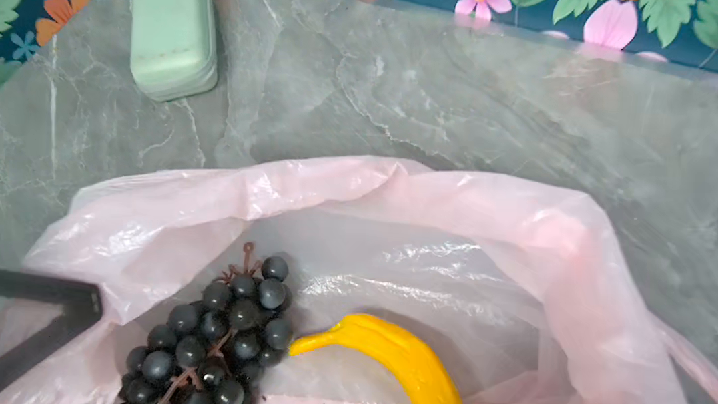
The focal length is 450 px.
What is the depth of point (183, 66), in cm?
40.7
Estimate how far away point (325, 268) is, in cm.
33.9
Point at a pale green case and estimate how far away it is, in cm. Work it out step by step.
Pixel: (171, 37)
Endpoints: (132, 27), (214, 23)
Size in the image = sqrt((214 - 132)^2 + (27 - 23)^2) = 82 px
Real size: about 7.7 cm
Depth = focal length * real size / size in the image = 450 * 7.7 / 82 = 42.3 cm
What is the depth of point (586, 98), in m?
0.383
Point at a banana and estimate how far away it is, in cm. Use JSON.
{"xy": [363, 332], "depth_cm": 29.0}
